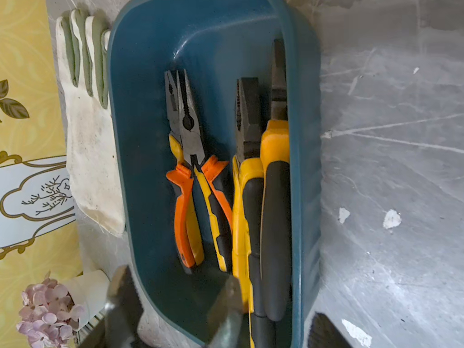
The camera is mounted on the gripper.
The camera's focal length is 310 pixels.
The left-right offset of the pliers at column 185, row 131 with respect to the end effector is 0.8in to the left.
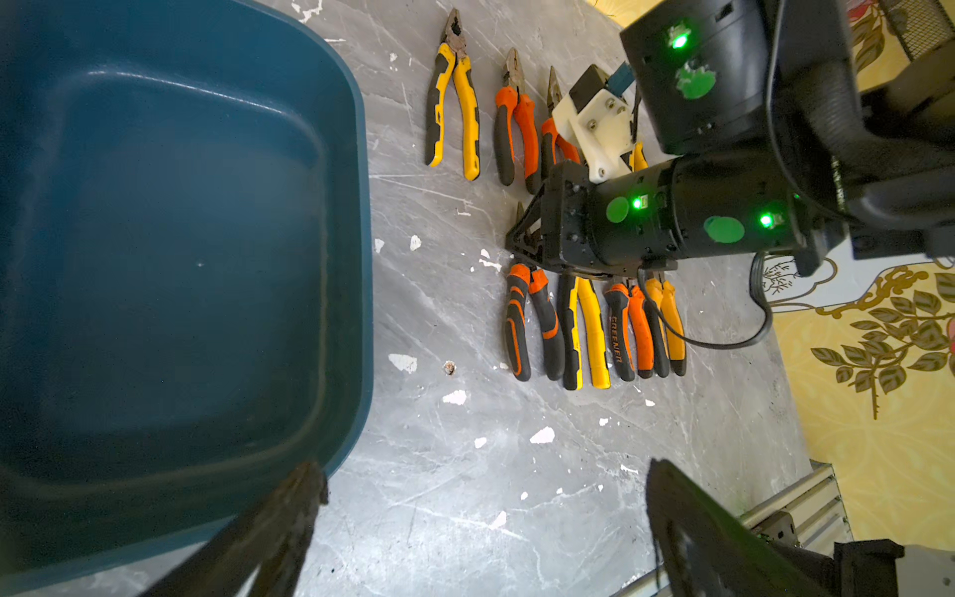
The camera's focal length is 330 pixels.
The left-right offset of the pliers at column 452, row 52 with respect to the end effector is 1.1in to the left.
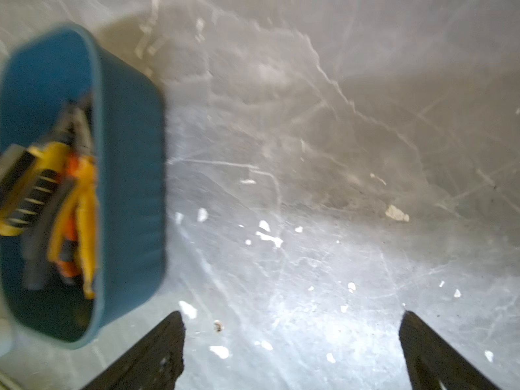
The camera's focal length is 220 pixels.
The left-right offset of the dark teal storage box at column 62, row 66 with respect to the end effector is 8.9in to the left.
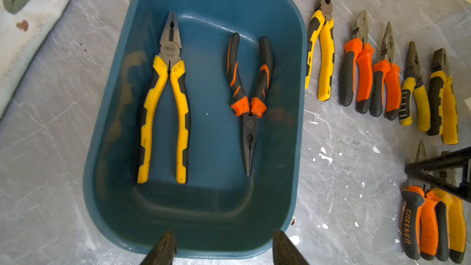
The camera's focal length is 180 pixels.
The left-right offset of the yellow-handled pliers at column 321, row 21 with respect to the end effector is 5.8in to the right.
